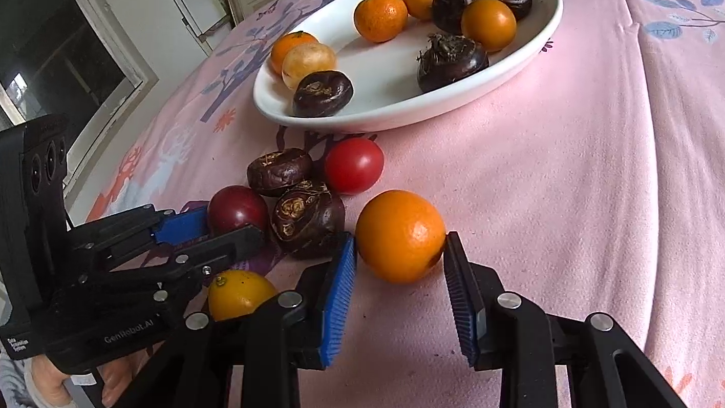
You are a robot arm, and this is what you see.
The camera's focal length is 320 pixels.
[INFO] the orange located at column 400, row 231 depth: 0.11 meters.
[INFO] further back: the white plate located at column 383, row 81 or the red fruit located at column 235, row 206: The white plate.
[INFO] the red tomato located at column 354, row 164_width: 0.03 meters.
